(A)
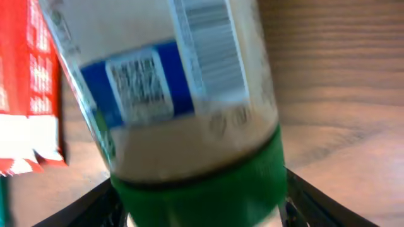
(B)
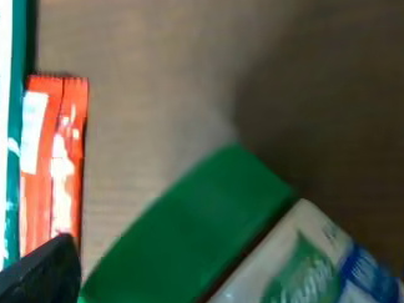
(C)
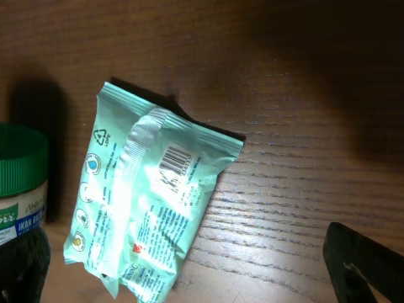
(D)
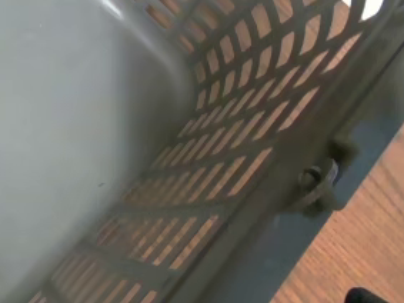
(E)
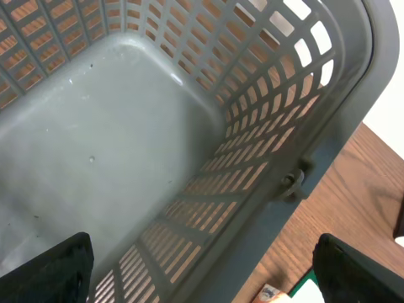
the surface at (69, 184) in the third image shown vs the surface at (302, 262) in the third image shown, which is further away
surface at (69, 184) in the third image shown
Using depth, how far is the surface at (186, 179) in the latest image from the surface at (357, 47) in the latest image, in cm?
26.0
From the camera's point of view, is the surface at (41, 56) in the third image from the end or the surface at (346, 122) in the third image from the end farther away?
surface at (41, 56) in the third image from the end
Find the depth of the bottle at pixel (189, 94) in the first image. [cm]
4.6
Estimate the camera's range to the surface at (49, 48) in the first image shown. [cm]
9.9
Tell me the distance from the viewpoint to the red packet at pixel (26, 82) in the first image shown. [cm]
9.8
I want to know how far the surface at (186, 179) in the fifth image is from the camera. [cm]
38.5
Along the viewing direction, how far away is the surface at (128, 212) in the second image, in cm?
17.5
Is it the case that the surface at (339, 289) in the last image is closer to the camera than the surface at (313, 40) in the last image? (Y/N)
Y
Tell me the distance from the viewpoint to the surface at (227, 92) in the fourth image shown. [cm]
35.4
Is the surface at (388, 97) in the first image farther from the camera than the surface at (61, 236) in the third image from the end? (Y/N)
N
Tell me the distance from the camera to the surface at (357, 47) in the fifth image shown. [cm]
18.9
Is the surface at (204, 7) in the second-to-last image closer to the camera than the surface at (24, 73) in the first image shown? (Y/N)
N
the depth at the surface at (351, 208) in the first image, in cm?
13.6
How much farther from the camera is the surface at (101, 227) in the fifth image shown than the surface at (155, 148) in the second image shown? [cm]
17.8
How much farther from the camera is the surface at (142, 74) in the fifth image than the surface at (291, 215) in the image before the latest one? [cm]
26.5
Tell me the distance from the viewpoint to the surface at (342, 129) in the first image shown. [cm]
12.3
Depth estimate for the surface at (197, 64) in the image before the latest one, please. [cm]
40.8
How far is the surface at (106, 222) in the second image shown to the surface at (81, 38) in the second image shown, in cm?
8.0
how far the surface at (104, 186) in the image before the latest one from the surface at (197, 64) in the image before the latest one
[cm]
13.3
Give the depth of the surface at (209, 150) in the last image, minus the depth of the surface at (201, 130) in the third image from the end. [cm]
26.0
